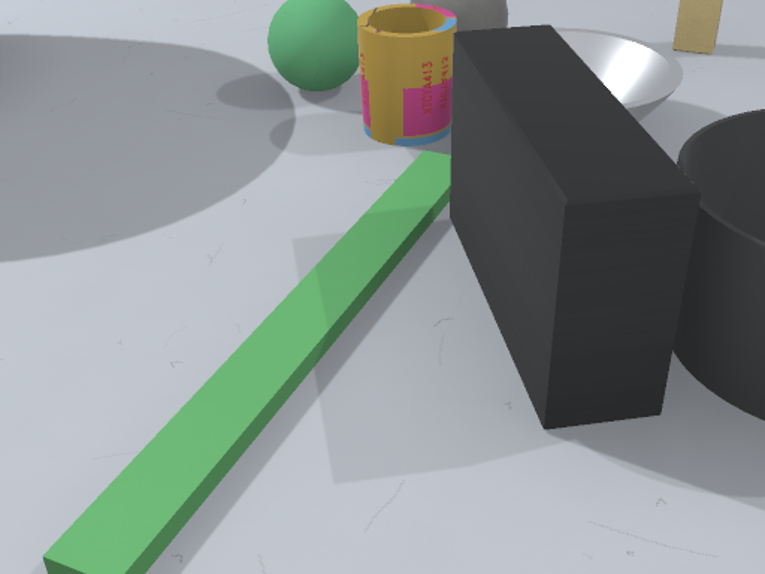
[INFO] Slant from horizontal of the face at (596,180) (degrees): 0
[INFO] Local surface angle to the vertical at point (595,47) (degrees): 36
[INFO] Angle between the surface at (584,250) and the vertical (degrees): 0
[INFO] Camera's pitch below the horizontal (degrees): 34
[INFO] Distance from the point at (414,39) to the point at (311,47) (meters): 0.057
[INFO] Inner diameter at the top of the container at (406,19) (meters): 0.029
